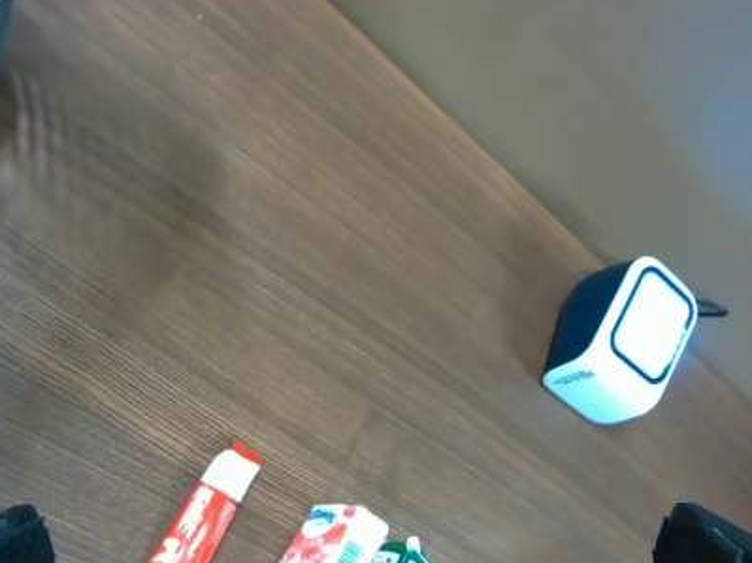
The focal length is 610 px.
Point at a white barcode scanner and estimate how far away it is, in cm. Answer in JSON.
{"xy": [630, 311], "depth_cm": 49.3}
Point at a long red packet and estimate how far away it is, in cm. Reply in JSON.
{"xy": [187, 548], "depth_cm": 33.2}
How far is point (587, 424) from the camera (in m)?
0.543
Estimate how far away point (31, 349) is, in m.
0.324
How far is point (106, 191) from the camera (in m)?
0.368
